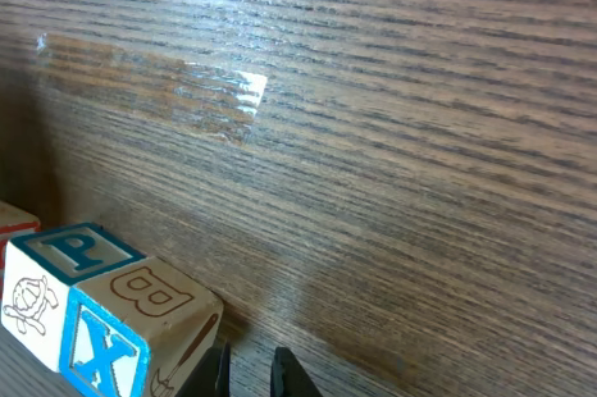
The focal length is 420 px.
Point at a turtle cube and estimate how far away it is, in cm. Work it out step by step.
Pixel: (58, 256)
Opposite edges: (12, 334), (94, 224)
Apparent size = √((94 - 12)² + (334 - 224)²) = 137 px
Real size ≈ 4.0 cm
Distance = focal length · real size / apparent size = 420 · 4.0 / 137 = 12.3 cm
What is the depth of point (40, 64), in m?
0.14
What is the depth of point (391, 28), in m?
0.08
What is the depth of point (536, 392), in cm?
8.1
